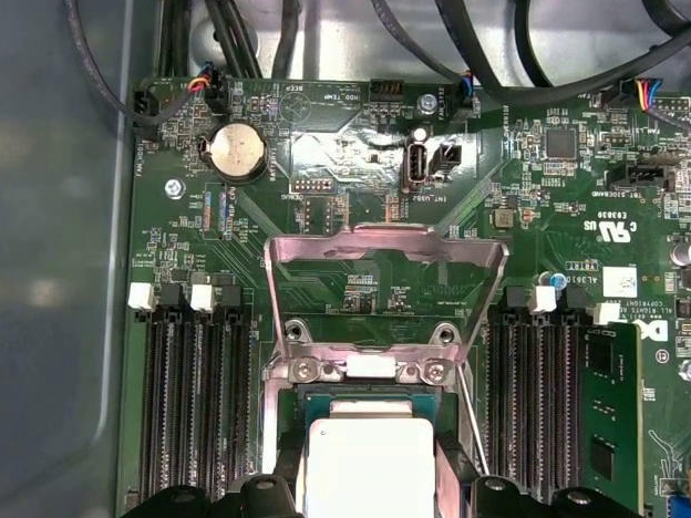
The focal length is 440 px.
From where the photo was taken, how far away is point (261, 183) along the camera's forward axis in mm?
166

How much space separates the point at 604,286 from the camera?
0.541 ft

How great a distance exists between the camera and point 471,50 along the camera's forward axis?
131 mm

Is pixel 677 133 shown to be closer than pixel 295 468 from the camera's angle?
No

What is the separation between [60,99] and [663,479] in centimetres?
24.0

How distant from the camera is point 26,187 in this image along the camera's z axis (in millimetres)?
113

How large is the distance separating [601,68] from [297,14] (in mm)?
131

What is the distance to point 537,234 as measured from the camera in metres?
0.17

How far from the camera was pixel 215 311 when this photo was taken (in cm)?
15.5

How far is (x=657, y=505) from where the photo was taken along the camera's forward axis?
15.9 cm

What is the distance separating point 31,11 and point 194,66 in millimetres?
75

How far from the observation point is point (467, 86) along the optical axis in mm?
151

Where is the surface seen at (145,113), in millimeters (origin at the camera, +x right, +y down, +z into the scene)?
(-72, -53, 159)

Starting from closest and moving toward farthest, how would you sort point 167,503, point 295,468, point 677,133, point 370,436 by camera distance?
point 167,503
point 295,468
point 370,436
point 677,133

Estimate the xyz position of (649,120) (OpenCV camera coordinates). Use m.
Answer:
(0.119, -0.054, 0.171)

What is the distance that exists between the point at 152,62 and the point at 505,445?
0.20 meters

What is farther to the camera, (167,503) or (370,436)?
(370,436)

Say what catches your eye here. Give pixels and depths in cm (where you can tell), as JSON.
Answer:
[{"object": "motherboard", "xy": [524, 216], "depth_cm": 16.5}, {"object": "hold-down plate", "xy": [385, 237]}]
